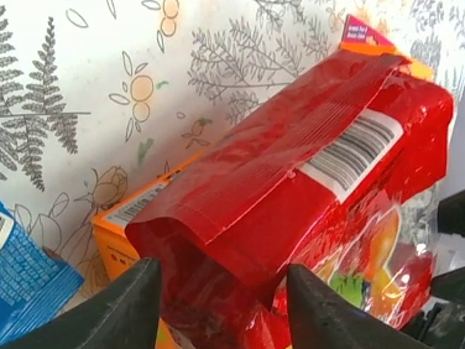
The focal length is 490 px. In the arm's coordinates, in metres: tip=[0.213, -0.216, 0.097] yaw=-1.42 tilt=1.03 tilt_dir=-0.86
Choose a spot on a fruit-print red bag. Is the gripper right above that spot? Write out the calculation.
Fruit-print red bag: pixel (317, 183)
Spot straight below the gripper: (222, 272)
Offset right in the image ~ 0.037 m
Offset up in the image ~ 0.020 m
Image right, in the arm's axes = (cos(yaw), sin(yaw)) = (cos(-1.42), sin(-1.42)) = (0.150, -0.989)
Image up, in the arm's axes = (-sin(yaw), cos(yaw)) = (0.989, 0.150)
Move = offset right * image right + offset up * image up = 0.037 * (0.150, -0.989) + 0.020 * (0.989, 0.150) = (0.025, -0.034) m
New position = tip + move = (0.213, -0.216) + (0.025, -0.034) = (0.238, -0.250) m
Length of the move = sqrt(0.025**2 + (-0.034)**2) = 0.042 m
Lined up (within 0.02 m)? 0.042 >= 0.02, so no
